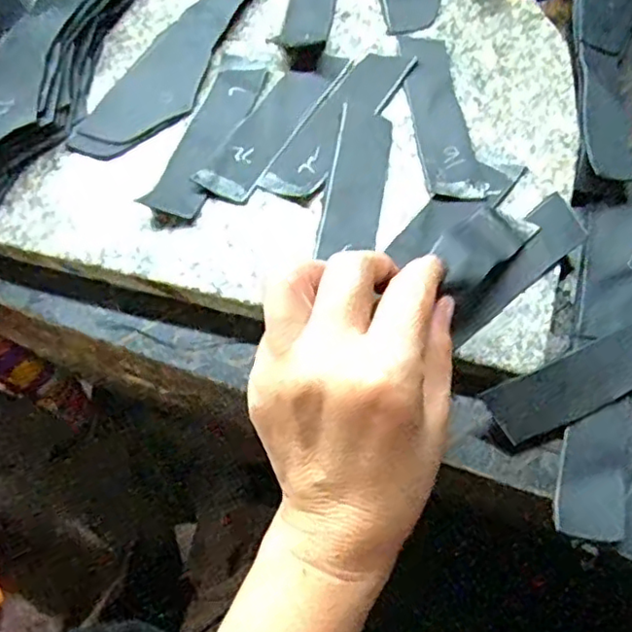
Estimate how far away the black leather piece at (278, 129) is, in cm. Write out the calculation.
Opposite edges: (327, 55), (217, 196)
True span ≈ 10.2 cm
Apparent span = sqrt((327 - 217)^2 + (196 - 55)^2) = 179 px
Focal length ≈ 640 px
Distance = focal length * true span / apparent span = 640 * 10.2 / 179 = 36.5 cm
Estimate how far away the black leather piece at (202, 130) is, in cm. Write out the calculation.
Opposite edges: (254, 62), (161, 215)
True span ≈ 10.0 cm
Apparent span = sqrt((254 - 161)^2 + (215 - 62)^2) = 179 px
Distance = focal length * true span / apparent span = 640 * 10.0 / 179 = 35.8 cm
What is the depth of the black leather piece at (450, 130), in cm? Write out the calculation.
Opposite edges: (399, 36), (503, 198)
True span ≈ 10.9 cm
Apparent span = sqrt((503 - 399)^2 + (198 - 36)^2) = 193 px
Distance = focal length * true span / apparent span = 640 * 10.9 / 193 = 36.1 cm
